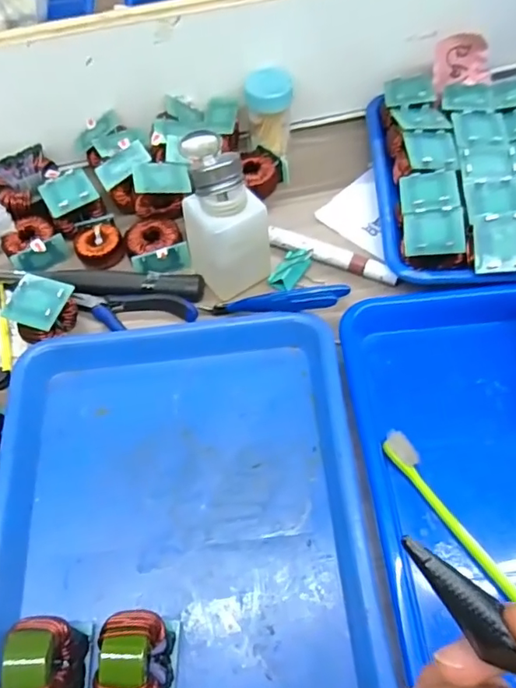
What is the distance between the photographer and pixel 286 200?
54.3cm

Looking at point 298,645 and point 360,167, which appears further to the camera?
point 360,167

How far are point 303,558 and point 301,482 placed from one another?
51 mm

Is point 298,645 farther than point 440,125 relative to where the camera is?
No

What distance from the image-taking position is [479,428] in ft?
1.253

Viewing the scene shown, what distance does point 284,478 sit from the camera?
0.363 meters

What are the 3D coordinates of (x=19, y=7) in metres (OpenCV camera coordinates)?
(-0.282, -0.394, 0.641)

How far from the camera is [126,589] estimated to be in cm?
32.7

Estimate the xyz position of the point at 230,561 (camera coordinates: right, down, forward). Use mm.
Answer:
(-18, 145, 335)

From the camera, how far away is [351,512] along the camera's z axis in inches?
12.67

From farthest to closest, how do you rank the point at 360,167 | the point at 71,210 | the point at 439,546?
the point at 360,167 → the point at 71,210 → the point at 439,546

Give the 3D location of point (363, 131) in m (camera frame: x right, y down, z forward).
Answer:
(0.108, -0.216, 0.563)

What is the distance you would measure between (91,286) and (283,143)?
252 millimetres

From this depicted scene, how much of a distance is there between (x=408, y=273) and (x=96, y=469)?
0.290 metres

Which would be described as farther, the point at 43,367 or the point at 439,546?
the point at 43,367

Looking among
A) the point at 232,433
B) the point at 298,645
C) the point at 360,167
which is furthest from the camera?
the point at 360,167

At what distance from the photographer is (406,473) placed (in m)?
0.358

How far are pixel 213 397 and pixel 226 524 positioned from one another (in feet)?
0.323

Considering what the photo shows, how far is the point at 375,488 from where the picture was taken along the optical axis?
1.098 ft

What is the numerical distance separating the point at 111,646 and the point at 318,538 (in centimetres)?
14.4

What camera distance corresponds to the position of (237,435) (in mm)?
381

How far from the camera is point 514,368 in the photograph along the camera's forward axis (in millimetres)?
406

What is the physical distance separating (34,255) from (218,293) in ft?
0.571
